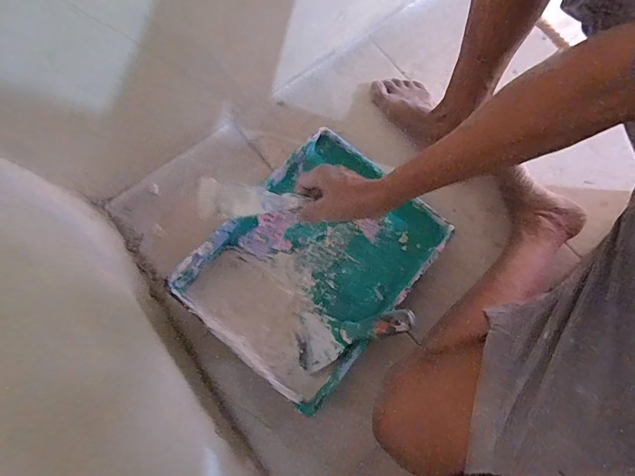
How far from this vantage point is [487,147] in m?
0.363

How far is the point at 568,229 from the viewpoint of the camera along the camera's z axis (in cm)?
56.6

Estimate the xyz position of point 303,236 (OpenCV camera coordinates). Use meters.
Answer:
(-0.022, -0.002, 0.623)

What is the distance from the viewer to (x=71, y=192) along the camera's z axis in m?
0.585

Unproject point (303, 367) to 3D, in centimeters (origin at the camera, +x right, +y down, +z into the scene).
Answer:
(-2.0, 19.6, 58.3)

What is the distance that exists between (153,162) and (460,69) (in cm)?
49.0

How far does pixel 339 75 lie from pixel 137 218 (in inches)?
16.75

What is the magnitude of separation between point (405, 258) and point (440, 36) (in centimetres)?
43.3

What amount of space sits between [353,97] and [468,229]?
306 millimetres

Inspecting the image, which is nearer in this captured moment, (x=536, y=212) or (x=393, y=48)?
(x=536, y=212)

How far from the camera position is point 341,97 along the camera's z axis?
0.693 meters

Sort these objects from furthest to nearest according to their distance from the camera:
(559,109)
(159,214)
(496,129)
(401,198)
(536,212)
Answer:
(159,214)
(536,212)
(401,198)
(496,129)
(559,109)

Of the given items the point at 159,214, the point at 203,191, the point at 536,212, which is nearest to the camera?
the point at 203,191

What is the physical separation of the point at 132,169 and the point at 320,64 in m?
0.364

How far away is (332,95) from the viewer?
69.4cm

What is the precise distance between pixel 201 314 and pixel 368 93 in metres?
0.467

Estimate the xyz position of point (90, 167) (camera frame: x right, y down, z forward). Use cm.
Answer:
(-32.7, -10.2, 58.5)

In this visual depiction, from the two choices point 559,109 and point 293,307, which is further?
point 293,307

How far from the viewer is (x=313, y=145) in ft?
2.089

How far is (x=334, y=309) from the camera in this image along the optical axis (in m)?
0.589

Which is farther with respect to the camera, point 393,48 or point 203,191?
point 393,48

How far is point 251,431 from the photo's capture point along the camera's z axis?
1.840ft

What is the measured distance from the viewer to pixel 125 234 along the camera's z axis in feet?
2.149
